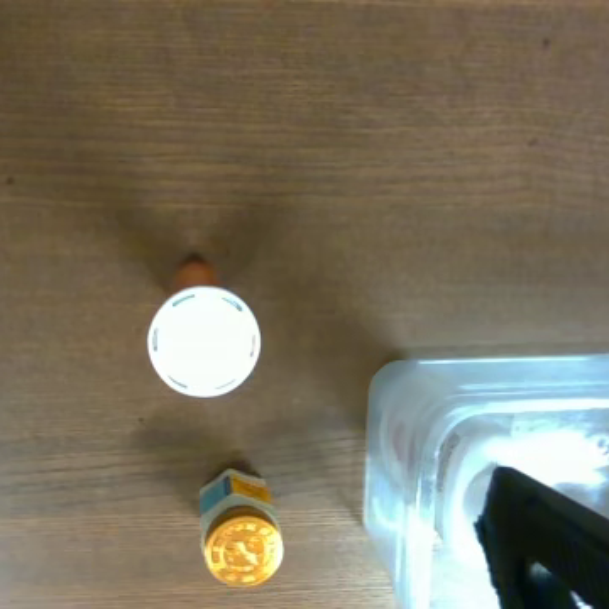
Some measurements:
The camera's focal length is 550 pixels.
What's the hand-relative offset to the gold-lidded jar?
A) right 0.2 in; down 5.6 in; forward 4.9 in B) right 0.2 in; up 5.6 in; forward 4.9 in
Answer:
A)
